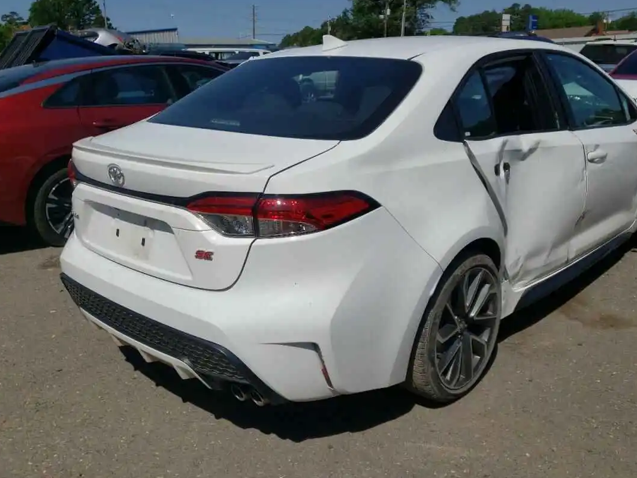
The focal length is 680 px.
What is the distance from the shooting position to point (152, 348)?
2674mm

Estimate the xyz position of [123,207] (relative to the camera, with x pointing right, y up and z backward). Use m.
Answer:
(-0.77, 0.12, -2.70)

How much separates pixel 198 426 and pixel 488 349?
4.56 feet

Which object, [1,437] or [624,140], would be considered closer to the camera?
[1,437]

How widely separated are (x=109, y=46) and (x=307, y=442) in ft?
44.1

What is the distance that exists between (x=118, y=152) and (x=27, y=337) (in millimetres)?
1639

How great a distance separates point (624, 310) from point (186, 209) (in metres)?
2.99

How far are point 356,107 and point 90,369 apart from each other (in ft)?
6.22

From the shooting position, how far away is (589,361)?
3.50 meters

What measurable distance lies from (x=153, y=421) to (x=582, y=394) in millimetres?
1984

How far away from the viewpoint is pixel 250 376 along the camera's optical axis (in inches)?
95.1

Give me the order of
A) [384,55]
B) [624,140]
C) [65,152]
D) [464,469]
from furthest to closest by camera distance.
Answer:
[65,152]
[624,140]
[384,55]
[464,469]

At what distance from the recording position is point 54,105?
5.25 metres

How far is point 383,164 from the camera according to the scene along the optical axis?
253 centimetres

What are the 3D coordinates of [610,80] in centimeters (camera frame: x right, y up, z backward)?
(191, 103, -440)

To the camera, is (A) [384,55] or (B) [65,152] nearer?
(A) [384,55]

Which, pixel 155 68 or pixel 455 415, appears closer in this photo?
pixel 455 415

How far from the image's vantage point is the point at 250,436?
2876 millimetres

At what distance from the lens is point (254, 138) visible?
8.93ft

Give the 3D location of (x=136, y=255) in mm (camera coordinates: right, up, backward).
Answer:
(-714, -66, -2691)

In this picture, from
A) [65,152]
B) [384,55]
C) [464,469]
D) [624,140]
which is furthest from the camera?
[65,152]

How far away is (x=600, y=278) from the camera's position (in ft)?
15.5

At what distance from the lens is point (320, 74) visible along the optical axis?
10.7ft
